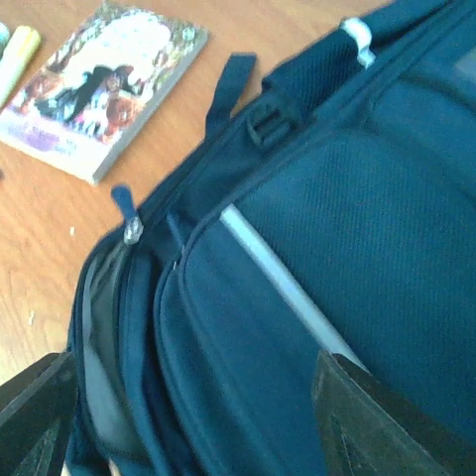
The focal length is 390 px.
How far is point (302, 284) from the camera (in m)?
0.206
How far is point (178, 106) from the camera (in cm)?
36.0
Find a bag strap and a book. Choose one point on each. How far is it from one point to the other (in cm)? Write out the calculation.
Bag strap: at (237, 69), depth ~ 35.7 cm
Book: at (76, 114), depth ~ 34.9 cm
Gap across the image ~ 15.2 cm
Depth gap = 35.7 - 34.9 = 0.8 cm
Straight-line distance = sqrt(gap across the image**2 + depth gap**2) = sqrt(15.2**2 + 0.8**2) = 15.2 cm
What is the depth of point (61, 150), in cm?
33.0
